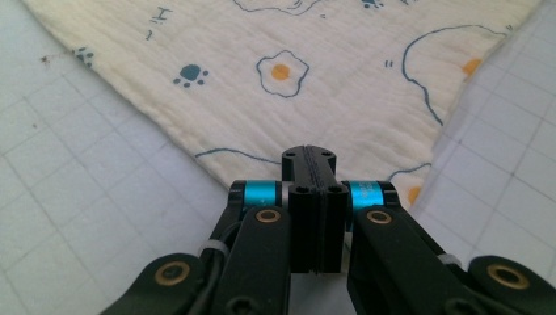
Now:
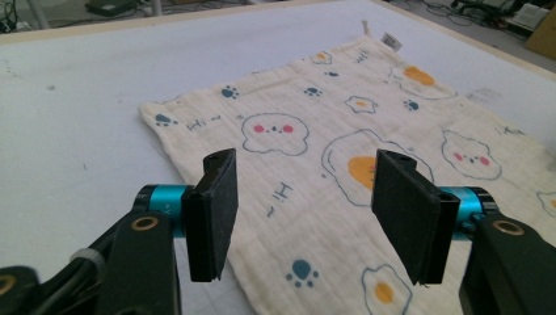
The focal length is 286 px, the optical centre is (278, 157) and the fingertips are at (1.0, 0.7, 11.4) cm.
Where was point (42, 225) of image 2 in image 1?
out of view
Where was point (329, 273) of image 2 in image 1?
[222, 70]
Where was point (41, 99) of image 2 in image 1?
out of view
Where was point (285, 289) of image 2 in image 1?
[171, 89]
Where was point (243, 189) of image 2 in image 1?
[117, 21]
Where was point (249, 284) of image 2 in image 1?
[132, 92]
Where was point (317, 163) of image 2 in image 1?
out of view
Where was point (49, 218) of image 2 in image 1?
out of view
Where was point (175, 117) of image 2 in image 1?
out of view
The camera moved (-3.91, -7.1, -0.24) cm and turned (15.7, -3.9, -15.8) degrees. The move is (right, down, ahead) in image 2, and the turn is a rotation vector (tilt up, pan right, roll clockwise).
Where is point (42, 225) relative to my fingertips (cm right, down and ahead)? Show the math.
Match in image 1: out of view, so can't triangulate
Depth by eye ~ 15.1 cm
Right of the camera = (x - centre x) * depth / focal length = (42 - 278) * 15.1 / 286 = -12.5 cm
Down from the camera = (y - centre y) * depth / focal length = (225 - 157) * 15.1 / 286 = 3.6 cm
Offset = (right, down, depth) - fingertips = (-12.5, 3.6, 15.1) - (1.0, 0.7, 11.4) = (-13.5, 2.9, 3.7) cm
Between the fingers? no
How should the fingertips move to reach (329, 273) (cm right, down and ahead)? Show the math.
Match in image 1: (222, 70)
Lens distortion: small
Without the rotation = (222, 70) rotated by (-15.7, 3.9, 15.8) degrees = (258, 142)
Shift in y = 142 - 273 = -131 px
Pixels from centre = 142 - 157 = -15 px
Depth = (focal length * move down - pixels from centre * move ahead) / shift = (286 * (-7.1) - (-15) * (-0.24)) / (-131) = (-2030.6 - 3.6) / (-131) = -2034.2 / (-131) = 15.5 cm
Right of the camera = (x - centre x) * depth / focal length = (329 - 278) * 15.5 / 286 = 2.8 cm
Down from the camera = (y - centre y) * depth / focal length = (273 - 157) * 15.5 / 286 = 6.3 cm
Offset = (right, down, depth) - fingertips = (2.8, 6.3, 15.5) - (1.0, 0.7, 11.4) = (1.8, 5.6, 4.1) cm
Between the fingers? no
